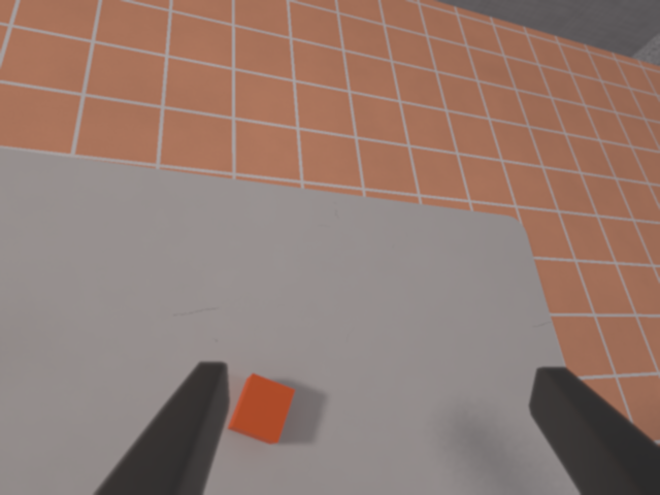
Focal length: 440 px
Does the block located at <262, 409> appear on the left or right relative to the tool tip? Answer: Easy: left.
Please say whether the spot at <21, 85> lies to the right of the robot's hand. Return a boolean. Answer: false
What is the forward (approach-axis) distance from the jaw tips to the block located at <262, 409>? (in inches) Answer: Around 2.0 in forward.
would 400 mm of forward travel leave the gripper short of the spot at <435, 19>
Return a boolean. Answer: false
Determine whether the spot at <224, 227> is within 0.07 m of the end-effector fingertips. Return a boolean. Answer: false
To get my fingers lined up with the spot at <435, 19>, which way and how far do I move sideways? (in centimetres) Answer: About 7.2 cm right, I think.
